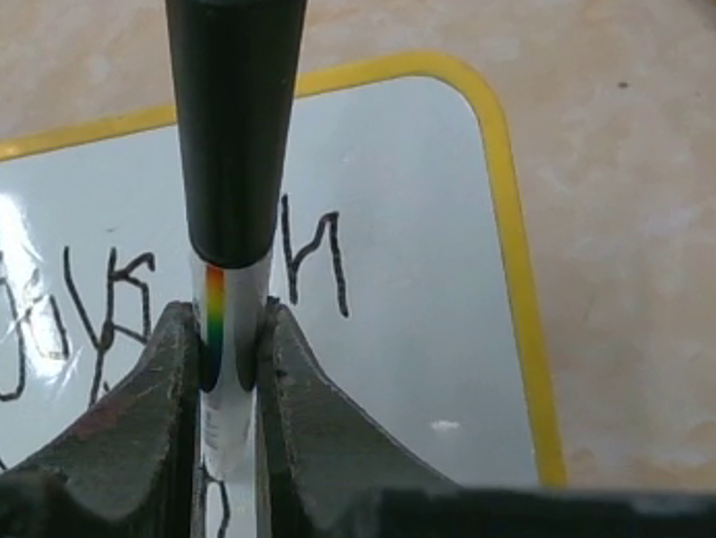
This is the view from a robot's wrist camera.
Can you estimate how far the surface at (530, 65) is from the surface at (408, 63)? [mm] Answer: 200 mm
camera to the surface at (512, 243) distance pls
[mm] Answer: 191 mm
Give me the depth of the surface at (30, 447). [mm] Answer: 223 mm
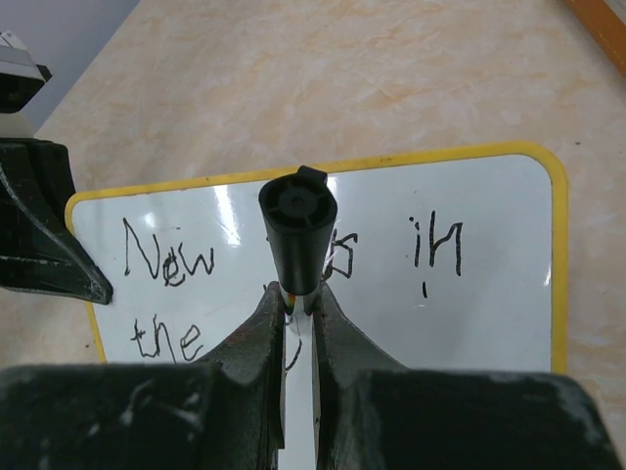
Can you estimate how far the surface at (309, 130) is from the surface at (59, 275)? [mm] Answer: 269 mm
camera to the surface at (465, 330) distance pls
[mm] Answer: 188 mm
Give me the depth of the surface at (467, 86). [mm] Answer: 368 mm
